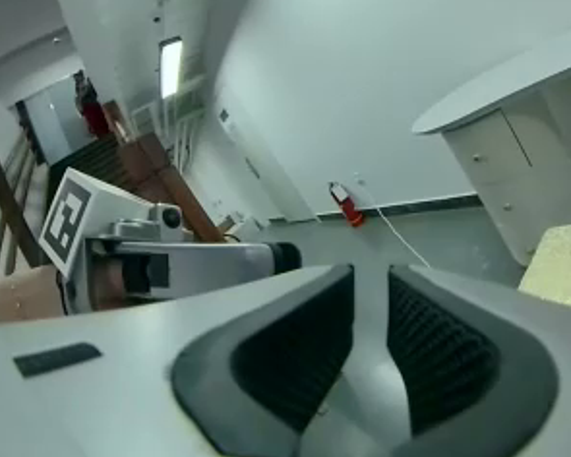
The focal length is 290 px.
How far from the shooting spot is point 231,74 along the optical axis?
2948 millimetres

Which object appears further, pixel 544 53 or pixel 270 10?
pixel 270 10

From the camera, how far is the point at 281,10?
1727mm

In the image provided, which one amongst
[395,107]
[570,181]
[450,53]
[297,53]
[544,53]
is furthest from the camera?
[297,53]

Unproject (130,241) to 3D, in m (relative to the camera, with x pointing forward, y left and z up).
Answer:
(0.197, 0.101, -0.012)

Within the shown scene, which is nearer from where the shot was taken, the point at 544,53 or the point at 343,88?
the point at 544,53

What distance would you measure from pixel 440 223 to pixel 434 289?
189.6cm

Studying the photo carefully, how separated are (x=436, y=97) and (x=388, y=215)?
125.4 cm

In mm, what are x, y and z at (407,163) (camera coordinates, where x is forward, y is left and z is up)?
(1790, -800, 404)

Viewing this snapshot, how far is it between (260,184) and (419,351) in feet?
14.39

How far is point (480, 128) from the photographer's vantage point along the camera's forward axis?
2.324 feet

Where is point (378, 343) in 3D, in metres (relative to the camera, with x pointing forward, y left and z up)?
(1.407, -0.418, -0.575)

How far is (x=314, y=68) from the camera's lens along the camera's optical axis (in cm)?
188.2

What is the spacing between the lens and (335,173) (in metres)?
2.59

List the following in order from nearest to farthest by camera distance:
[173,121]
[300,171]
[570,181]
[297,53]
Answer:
[570,181] → [297,53] → [300,171] → [173,121]

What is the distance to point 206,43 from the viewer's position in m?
2.99

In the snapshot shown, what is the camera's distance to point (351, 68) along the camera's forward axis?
1.60 m

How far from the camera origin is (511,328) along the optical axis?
6.1cm

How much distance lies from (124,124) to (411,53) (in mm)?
3331

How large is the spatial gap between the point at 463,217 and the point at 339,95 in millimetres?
1179

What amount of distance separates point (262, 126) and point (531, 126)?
2839mm

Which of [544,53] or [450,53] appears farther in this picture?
[450,53]

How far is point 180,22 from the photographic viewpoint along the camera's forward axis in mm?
2378
